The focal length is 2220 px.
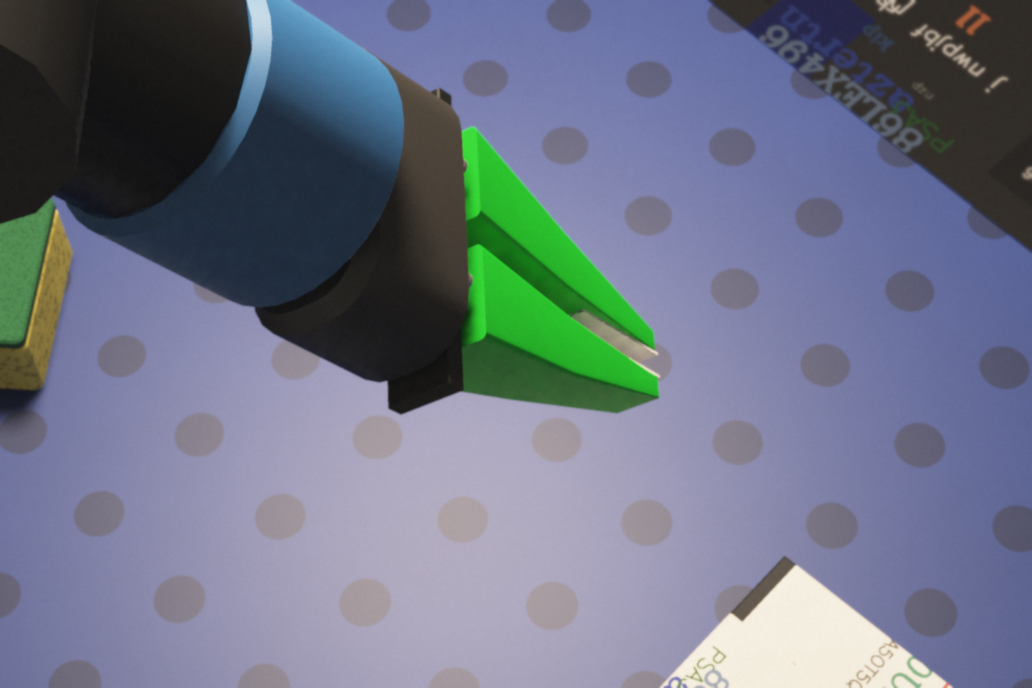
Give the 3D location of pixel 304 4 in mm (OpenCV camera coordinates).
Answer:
(-98, -157, 1029)

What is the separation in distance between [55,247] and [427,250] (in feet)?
1.400

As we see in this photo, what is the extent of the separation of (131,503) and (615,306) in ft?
1.094

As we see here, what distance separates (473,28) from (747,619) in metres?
0.330

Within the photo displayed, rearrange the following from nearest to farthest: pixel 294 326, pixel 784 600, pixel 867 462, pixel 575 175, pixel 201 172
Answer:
pixel 201 172
pixel 294 326
pixel 784 600
pixel 867 462
pixel 575 175

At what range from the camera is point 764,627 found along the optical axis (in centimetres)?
82.4

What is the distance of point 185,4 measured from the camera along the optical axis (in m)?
0.478

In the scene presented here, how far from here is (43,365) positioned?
925 mm

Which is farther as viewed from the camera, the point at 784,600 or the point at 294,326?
the point at 784,600

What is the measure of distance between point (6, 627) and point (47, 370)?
0.116 metres

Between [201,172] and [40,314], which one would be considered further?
[40,314]

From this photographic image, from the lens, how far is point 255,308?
21.47 inches

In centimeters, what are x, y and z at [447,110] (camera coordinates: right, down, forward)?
(-1.8, -6.0, 57.3)

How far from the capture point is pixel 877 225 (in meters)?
0.957

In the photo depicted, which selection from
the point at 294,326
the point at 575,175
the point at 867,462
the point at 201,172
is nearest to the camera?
the point at 201,172

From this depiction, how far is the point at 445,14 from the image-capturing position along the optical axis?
1.023 m

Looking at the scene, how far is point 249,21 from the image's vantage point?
496 millimetres

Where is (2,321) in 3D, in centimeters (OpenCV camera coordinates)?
(-20.7, -0.9, 89.9)

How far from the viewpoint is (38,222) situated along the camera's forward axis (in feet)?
3.026

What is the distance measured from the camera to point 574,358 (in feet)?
1.974

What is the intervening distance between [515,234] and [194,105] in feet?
0.430

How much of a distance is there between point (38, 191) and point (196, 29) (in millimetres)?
52
